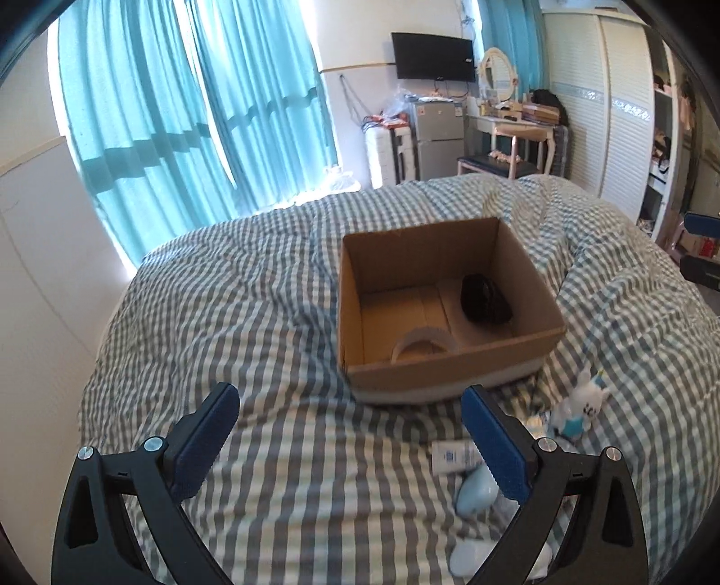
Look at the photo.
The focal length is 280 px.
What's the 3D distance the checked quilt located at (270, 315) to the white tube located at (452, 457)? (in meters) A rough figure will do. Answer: Just about 0.28 m.
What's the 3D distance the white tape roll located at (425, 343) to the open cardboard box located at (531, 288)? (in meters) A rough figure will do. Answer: Just about 0.15 m.
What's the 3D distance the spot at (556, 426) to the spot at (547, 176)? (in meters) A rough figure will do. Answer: Just about 0.77 m.
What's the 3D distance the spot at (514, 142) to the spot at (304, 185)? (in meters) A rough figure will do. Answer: Just about 1.74 m.
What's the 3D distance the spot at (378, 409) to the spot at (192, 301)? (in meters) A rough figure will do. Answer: Just about 0.31 m.
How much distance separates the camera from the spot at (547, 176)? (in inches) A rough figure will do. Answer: Estimated at 24 in.
